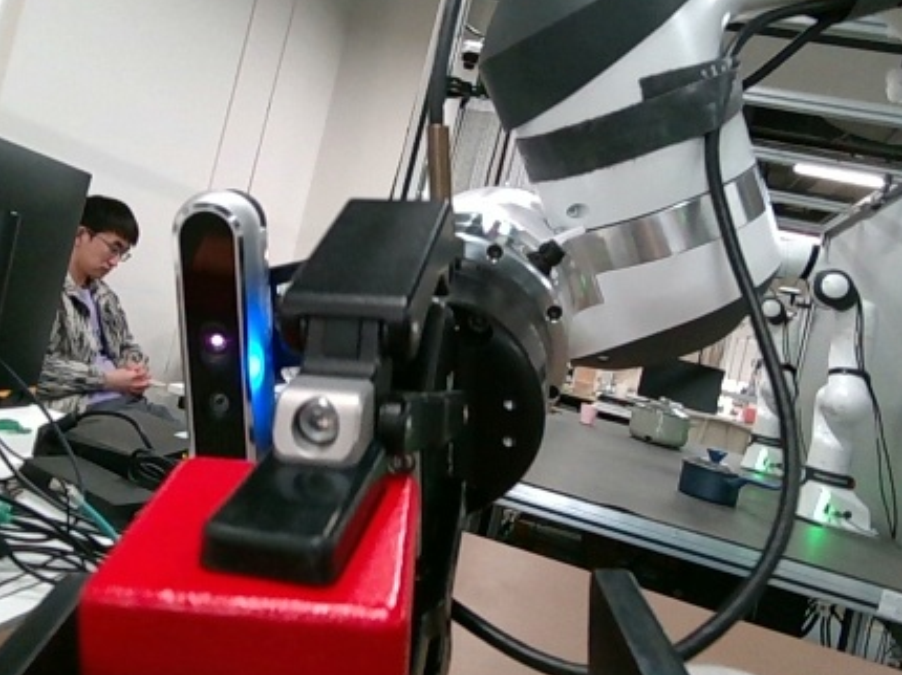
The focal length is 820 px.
> Along the viewing direction, how far away is the block at (x=248, y=657)? Reply in plain English.
It's roughly 116 millimetres from the lens.
> Left of the end effector or right of it, where's the block at (x=248, y=657)? Reply in plain English.
The answer is left.
